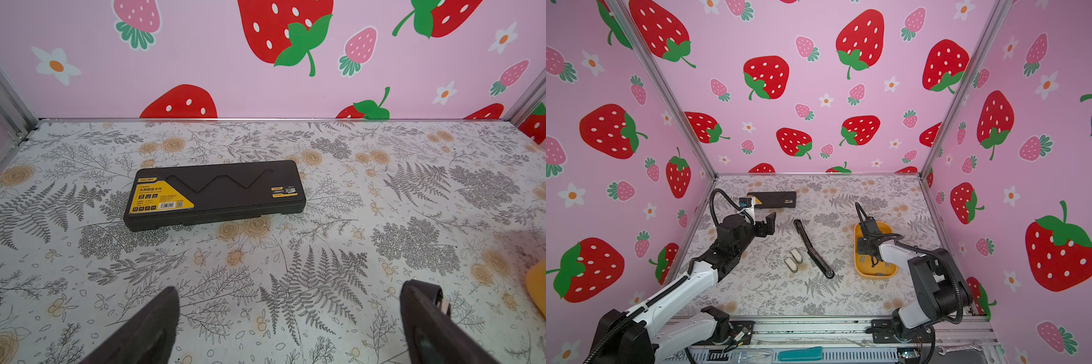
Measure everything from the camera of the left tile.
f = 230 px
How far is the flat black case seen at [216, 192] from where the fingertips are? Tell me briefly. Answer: The distance separating the flat black case seen at [216, 192] from the fingertips is 28 cm.
